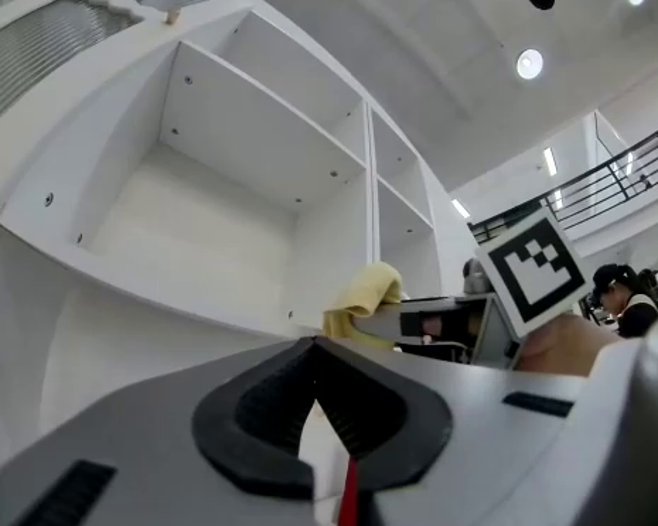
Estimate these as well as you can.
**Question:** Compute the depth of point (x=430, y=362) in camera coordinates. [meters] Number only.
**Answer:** 0.083

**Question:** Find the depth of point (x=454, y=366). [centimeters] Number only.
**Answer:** 7.6

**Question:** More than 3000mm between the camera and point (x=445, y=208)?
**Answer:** Nope.

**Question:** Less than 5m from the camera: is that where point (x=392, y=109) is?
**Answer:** Yep.

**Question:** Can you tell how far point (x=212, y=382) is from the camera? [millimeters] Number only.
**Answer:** 67

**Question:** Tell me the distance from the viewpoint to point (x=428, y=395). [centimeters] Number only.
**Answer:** 6.2

